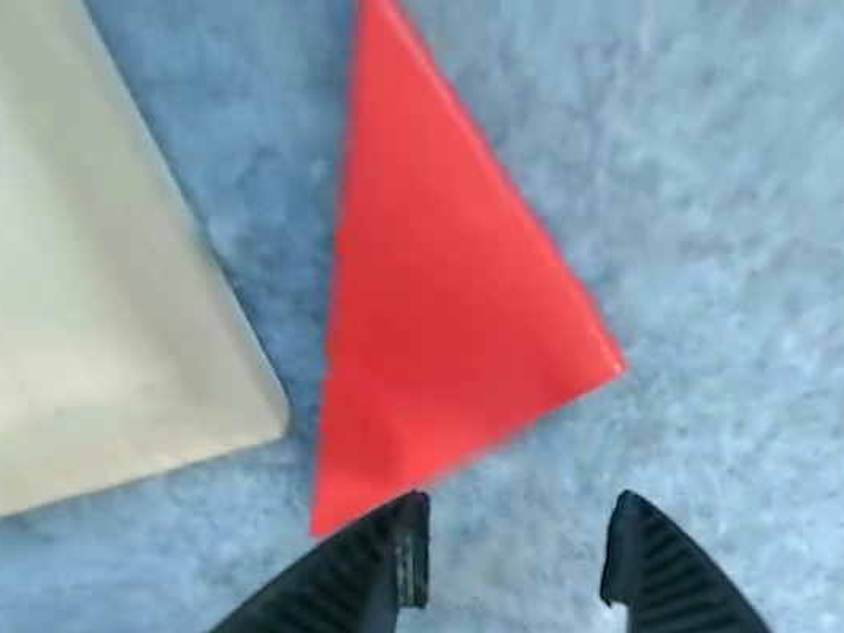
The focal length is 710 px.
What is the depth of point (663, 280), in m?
0.120
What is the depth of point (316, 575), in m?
0.100
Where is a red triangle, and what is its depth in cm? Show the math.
Location: (465, 332)
Edges: (336, 265), (579, 286)
Span in the image = √((579 − 336)² + (286 − 265)²) = 244 px
Physical span ≈ 4.0 cm
Depth = focal length × physical span / span in the image = 710 × 4.0 / 244 = 11.6 cm
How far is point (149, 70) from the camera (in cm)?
10.5
